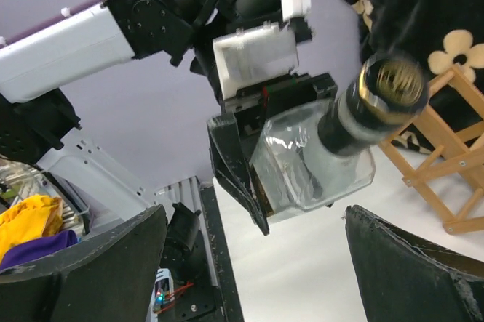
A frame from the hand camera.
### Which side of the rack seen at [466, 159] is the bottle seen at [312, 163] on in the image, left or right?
left

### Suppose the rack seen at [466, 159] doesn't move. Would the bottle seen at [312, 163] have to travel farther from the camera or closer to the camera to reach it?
farther

